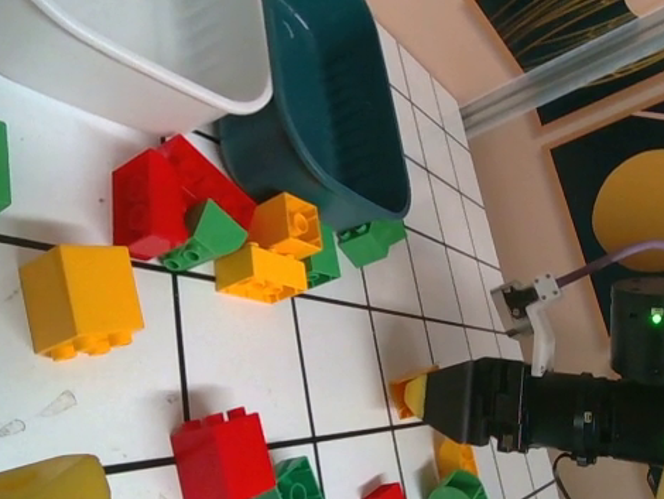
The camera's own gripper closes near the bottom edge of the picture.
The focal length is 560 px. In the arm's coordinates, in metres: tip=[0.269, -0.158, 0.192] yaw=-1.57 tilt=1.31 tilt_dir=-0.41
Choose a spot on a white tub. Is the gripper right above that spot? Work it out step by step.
White tub: at (140, 30)
Going straight down, the gripper lands: below the image
Gap right in the image ≈ -0.008 m
Gap up in the image ≈ 0.296 m
Image right, in the arm's axes = (cos(yaw), sin(yaw)) = (cos(-1.57), sin(-1.57)) = (0.001, -1.000)
Image up, in the arm's axes = (-sin(yaw), cos(yaw)) = (1.000, 0.001)
Move = gap right · image right + gap up · image up = -0.008 · (0.001, -1.000) + 0.296 · (1.000, 0.001) = (0.296, 0.008) m
New position = tip + move = (0.269, -0.158) + (0.296, 0.008) = (0.565, -0.150) m
Length of the move = √(0.296² + 0.008²) = 0.296 m
Lined up (within 0.02 m)? 0.296 ≥ 0.02, so no
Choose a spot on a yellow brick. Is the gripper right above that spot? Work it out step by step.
Yellow brick: at (81, 294)
Going straight down, the gripper lands: below the image
Gap right in the image ≈ 0.006 m
Gap up in the image ≈ 0.099 m
Image right, in the arm's axes = (cos(yaw), sin(yaw)) = (cos(-1.57), sin(-1.57)) = (0.001, -1.000)
Image up, in the arm's axes = (-sin(yaw), cos(yaw)) = (1.000, 0.001)
Move = gap right · image right + gap up · image up = 0.006 · (0.001, -1.000) + 0.099 · (1.000, 0.001) = (0.099, -0.006) m
New position = tip + move = (0.269, -0.158) + (0.099, -0.006) = (0.368, -0.164) m
Length of the move = √(0.099² + (-0.006)²) = 0.099 m
Lined up (within 0.02 m)? 0.099 ≥ 0.02, so no
